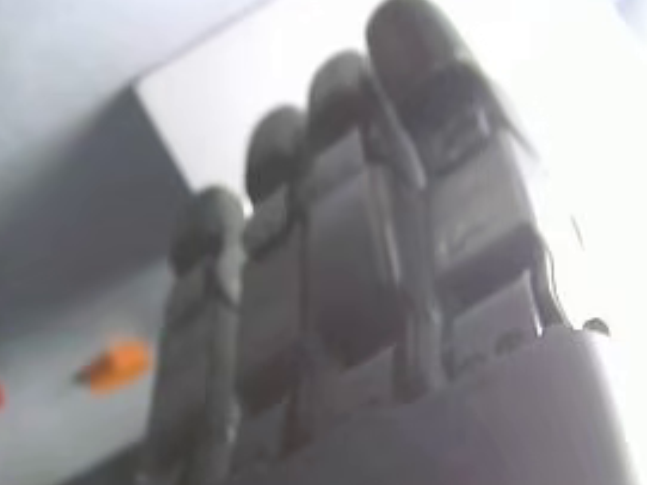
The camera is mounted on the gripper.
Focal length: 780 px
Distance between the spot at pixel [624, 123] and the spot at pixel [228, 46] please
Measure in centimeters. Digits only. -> 12.5
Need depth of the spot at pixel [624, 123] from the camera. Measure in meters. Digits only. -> 0.252
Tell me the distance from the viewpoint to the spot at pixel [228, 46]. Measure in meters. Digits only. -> 0.268
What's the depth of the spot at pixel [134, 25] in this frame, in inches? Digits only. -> 9.6
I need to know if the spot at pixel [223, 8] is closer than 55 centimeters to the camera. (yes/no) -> Yes.
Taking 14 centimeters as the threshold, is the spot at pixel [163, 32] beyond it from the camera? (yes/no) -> Yes.
